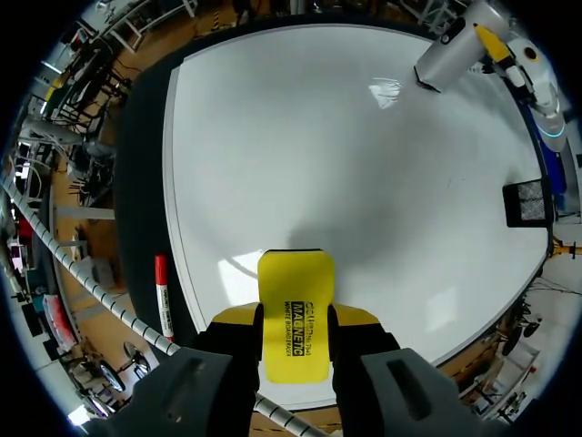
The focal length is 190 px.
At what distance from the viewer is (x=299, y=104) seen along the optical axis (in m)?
0.189

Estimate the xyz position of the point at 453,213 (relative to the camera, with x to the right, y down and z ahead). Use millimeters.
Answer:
(196, -12, 180)

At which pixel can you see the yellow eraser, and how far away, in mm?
(296, 279), 110 mm

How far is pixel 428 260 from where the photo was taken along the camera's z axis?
18.0 centimetres

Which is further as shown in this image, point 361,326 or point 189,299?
point 189,299

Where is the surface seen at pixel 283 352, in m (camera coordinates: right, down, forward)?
(-0.008, 0.082, 0.101)

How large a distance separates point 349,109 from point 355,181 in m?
0.088

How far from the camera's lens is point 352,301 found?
0.183 meters

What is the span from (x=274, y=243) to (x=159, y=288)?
162 millimetres

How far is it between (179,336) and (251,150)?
259mm

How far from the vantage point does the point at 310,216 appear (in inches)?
7.32

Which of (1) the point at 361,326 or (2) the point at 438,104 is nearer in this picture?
(1) the point at 361,326

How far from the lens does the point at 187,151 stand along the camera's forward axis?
192mm

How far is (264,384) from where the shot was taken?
0.182 metres

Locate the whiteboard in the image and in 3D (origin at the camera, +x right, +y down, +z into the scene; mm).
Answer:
(346, 154), at (52, -71, 186)

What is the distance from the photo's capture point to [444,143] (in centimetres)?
18.1

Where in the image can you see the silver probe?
(444, 65)

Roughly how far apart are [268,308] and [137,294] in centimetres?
24.6

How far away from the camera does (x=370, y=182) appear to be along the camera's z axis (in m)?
0.185

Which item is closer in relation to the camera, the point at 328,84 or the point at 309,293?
the point at 309,293
